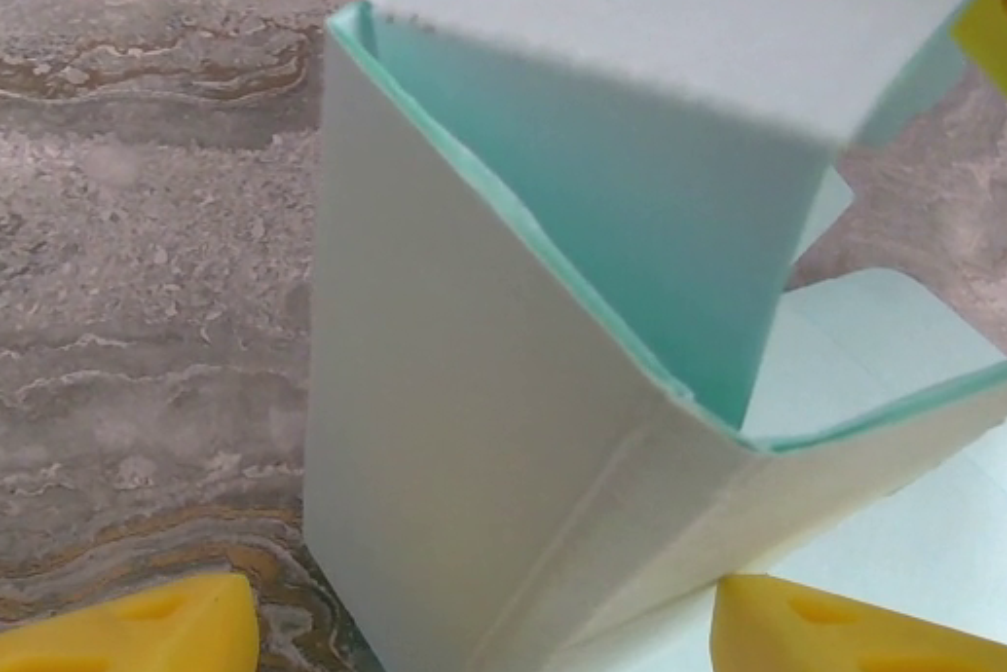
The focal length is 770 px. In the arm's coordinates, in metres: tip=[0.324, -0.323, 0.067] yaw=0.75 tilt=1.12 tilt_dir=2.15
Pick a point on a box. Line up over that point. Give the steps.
Box: pixel (503, 448)
Going straight down, the gripper lands at: (483, 617)
Offset right in the picture ≈ -0.010 m (measured parallel to the ground, though from here the point appears right of the landing spot)
Offset up in the picture ≈ 0.005 m
Picture right, in the arm's axes = (cos(yaw), sin(yaw)) = (cos(0.75), sin(0.75)) = (0.732, 0.682)
Picture up, in the arm's axes = (-sin(yaw), cos(yaw)) = (-0.682, 0.732)
Move = offset right * picture right + offset up * picture up = -0.010 * (0.732, 0.682) + 0.005 * (-0.682, 0.732) = (-0.011, -0.003) m
New position = tip + move = (0.324, -0.323) + (-0.011, -0.003) = (0.313, -0.326) m
Distance to move = sqrt((-0.011)^2 + (-0.003)^2) = 0.011 m
Already lined up (within 0.02 m)? 0.011 < 0.02, so yes
